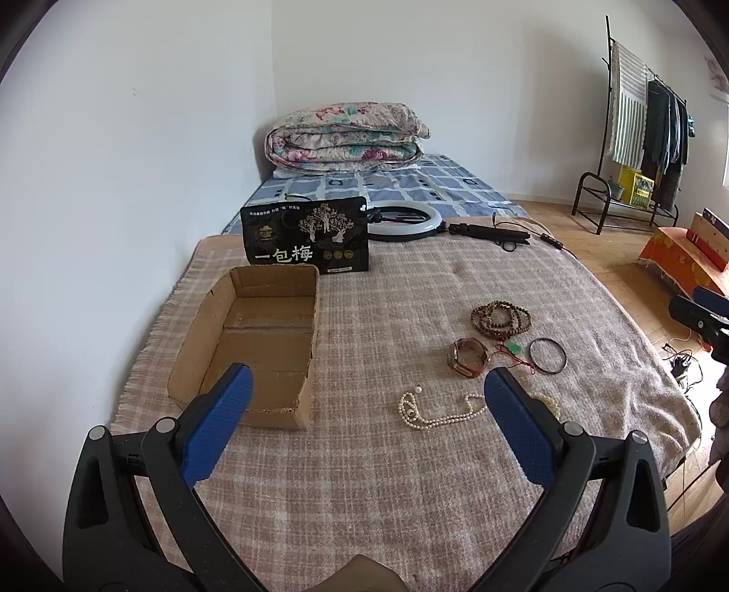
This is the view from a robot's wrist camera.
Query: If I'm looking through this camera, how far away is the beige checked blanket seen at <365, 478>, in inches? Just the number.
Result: 9.7
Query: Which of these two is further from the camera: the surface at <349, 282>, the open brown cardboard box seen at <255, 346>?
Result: surface at <349, 282>
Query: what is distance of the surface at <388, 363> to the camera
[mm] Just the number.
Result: 370
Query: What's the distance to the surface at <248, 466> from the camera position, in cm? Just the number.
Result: 25.0
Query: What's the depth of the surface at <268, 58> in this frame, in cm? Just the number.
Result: 108.8
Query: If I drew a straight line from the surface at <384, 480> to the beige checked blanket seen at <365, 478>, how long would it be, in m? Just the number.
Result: 0.020
